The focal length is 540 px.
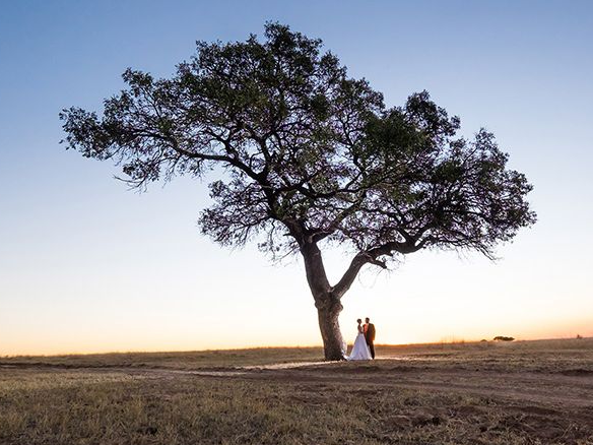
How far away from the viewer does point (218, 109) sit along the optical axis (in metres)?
22.4

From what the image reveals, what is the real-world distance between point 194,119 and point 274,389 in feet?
46.1

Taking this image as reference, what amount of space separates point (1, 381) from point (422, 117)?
19.9m

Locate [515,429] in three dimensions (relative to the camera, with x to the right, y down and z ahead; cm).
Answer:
(291, 275, 698)

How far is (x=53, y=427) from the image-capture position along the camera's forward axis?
778 cm

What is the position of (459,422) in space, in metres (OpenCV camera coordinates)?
(2.31, 2.82, 7.50)

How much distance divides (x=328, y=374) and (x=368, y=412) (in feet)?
28.2

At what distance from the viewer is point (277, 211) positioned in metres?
22.4

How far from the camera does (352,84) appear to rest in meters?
24.4

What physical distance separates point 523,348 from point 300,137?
54.6 feet

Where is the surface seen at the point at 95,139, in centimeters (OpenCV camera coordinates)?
(-843, -351, 2386)

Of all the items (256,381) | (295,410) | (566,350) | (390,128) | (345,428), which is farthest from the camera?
(566,350)

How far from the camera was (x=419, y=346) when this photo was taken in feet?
122

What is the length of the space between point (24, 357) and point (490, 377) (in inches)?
1230

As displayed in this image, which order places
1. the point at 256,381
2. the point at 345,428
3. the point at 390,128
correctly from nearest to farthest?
1. the point at 345,428
2. the point at 256,381
3. the point at 390,128

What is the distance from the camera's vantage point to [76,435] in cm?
725

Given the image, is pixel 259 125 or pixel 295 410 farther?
pixel 259 125

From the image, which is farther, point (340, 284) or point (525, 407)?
point (340, 284)

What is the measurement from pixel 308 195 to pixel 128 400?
14.1m

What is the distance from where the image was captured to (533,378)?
44.5 feet

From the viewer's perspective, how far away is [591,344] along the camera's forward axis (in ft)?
95.7

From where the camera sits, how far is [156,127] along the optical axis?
23725 mm

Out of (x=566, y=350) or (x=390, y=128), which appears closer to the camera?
(x=390, y=128)
